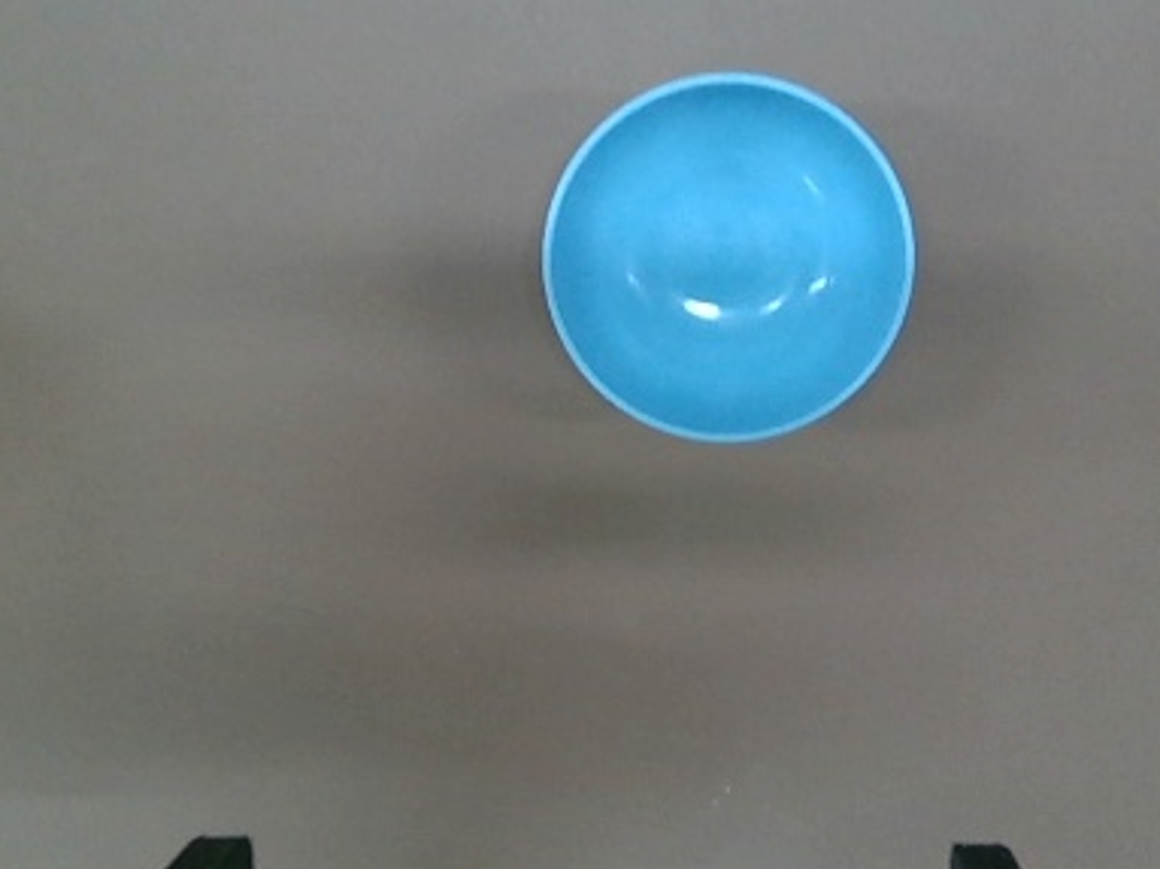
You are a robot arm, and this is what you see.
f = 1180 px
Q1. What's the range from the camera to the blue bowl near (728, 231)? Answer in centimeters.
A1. About 45.9 centimeters from the camera.

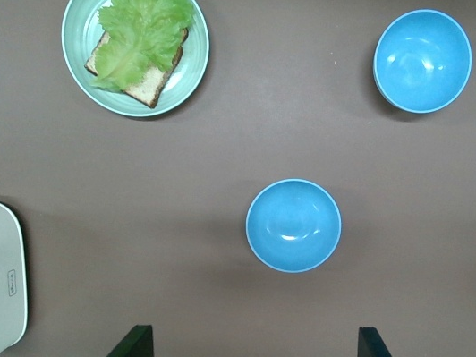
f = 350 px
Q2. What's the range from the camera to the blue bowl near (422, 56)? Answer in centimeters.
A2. About 50.1 centimeters from the camera.

